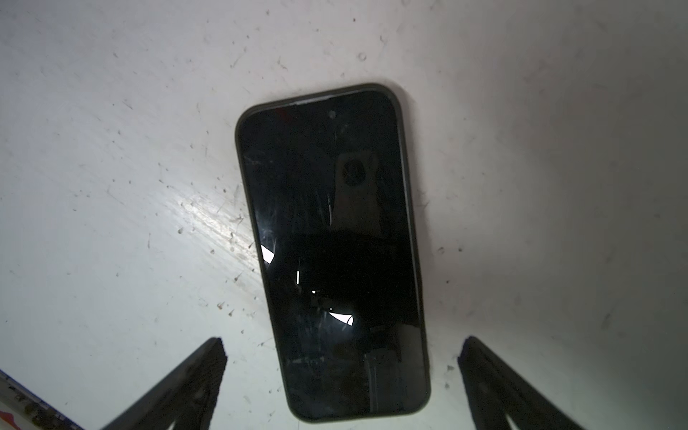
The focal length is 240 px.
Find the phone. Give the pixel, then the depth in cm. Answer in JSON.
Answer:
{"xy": [331, 253], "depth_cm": 11.6}

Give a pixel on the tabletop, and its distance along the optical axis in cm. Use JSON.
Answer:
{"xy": [111, 186], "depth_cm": 12.3}

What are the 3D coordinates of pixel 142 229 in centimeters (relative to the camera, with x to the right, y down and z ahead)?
(-10.4, 0.9, 12.5)

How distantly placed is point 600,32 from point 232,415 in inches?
10.03

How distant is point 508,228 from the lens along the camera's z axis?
11.8 cm

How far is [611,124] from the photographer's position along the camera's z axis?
0.110m

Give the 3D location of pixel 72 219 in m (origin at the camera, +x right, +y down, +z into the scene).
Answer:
(-0.141, 0.004, 0.126)

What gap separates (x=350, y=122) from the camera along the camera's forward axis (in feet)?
0.352

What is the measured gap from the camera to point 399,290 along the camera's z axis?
0.381 ft

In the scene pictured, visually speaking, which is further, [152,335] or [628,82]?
[152,335]

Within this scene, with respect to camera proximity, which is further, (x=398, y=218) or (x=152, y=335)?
(x=152, y=335)

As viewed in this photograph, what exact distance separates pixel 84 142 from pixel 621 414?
306 mm

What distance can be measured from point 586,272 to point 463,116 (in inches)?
3.73

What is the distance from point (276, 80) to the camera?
0.113 meters

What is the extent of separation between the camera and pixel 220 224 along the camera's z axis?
12.3cm

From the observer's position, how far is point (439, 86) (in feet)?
0.363

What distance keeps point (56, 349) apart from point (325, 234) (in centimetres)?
16.7

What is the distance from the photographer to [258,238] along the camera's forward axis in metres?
0.116
